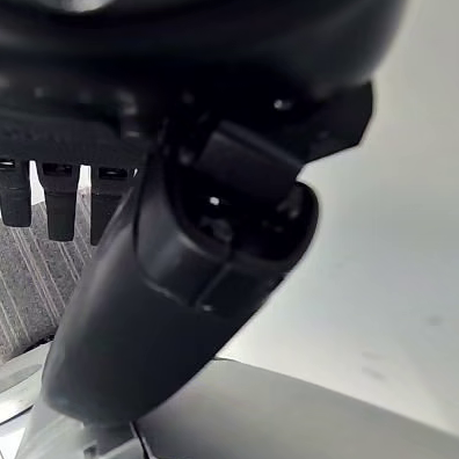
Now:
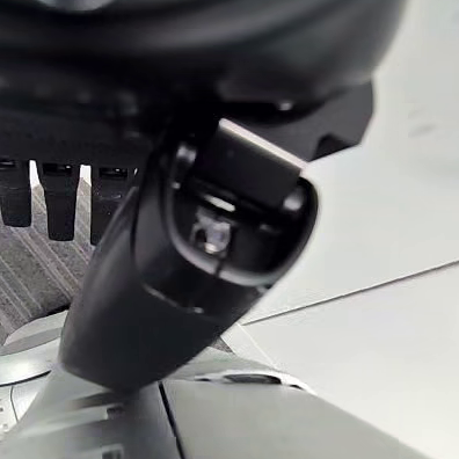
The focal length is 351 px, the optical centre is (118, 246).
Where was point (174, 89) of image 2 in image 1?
on the gripper
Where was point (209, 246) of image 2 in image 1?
moved
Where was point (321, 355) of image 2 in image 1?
out of view
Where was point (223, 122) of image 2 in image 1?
moved
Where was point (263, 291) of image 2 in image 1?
on the gripper
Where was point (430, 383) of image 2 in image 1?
out of view
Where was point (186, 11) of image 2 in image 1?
on the gripper
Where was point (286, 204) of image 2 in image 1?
moved
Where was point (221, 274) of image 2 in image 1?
moved
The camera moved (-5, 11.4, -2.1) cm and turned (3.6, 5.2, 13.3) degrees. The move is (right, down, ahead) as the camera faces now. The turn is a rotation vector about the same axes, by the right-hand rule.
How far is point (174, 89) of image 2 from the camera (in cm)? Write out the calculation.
Same point in image 1: it moves with the camera, so can't triangulate
Depth ≈ 5.2 cm
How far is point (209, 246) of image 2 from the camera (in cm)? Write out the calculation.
Same point in image 1: it moved, so can't triangulate
Depth ≈ 5.1 cm
